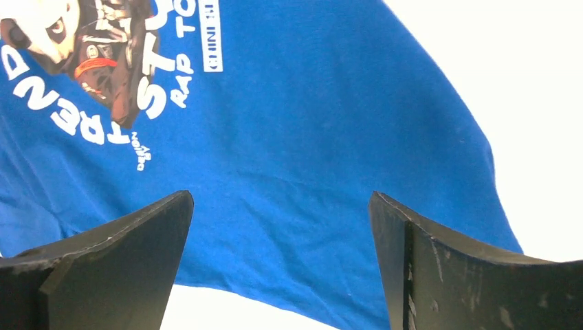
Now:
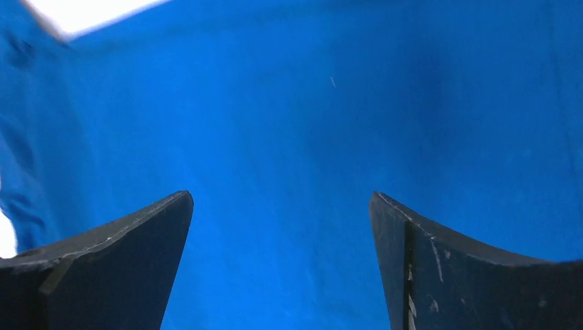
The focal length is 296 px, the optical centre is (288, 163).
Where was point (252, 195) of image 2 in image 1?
[267, 63]
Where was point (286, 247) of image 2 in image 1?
[298, 126]
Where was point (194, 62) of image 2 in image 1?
out of view
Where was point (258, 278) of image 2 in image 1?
[259, 162]
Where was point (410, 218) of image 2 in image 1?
on the gripper
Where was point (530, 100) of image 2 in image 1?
out of view
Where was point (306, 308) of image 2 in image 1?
[309, 196]
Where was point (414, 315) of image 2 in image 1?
on the gripper
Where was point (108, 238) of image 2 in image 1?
on the gripper
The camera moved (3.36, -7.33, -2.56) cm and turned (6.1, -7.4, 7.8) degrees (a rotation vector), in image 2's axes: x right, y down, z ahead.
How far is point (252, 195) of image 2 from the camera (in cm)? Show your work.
In image 1: (267, 63)
Lens distortion: small
With the camera's turn undone = (267, 63) rotated by (-6.1, 7.4, -7.8) degrees = (294, 98)
Shift in y = 98 − 195 = -97 px
Pixels from centre = 98 − 163 = -65 px
Depth = (focal length × move down − pixels from centre × move ahead) / shift = (296 × (-7.33) − (-65) × (-2.56)) / (-97) = (-2169.68 − 166.4) / (-97) = -2336.08 / (-97) = 24.1 cm
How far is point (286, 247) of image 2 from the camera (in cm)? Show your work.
In image 1: (298, 126)
Lens distortion: small
With the camera's turn undone = (298, 126) rotated by (-6.1, 7.4, -7.8) degrees = (333, 154)
Shift in y = 154 − 247 = -93 px
Pixels from centre = 154 − 163 = -9 px
Depth = (focal length × move down − pixels from centre × move ahead) / shift = (296 × (-7.33) − (-9) × (-2.56)) / (-93) = (-2169.68 − 23.04) / (-93) = -2192.72 / (-93) = 23.6 cm
